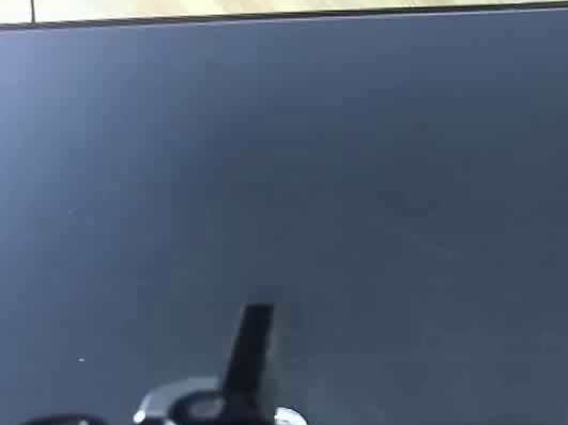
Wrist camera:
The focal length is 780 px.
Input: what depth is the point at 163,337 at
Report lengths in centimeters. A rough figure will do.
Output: approximately 56 centimetres
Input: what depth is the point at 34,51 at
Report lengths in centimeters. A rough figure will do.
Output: approximately 47 centimetres
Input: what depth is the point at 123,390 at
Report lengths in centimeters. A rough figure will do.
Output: approximately 57 centimetres
